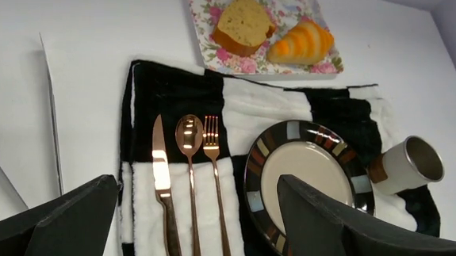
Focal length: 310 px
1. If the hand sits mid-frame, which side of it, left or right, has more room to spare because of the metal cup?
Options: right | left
left
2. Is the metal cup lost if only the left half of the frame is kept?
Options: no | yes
yes
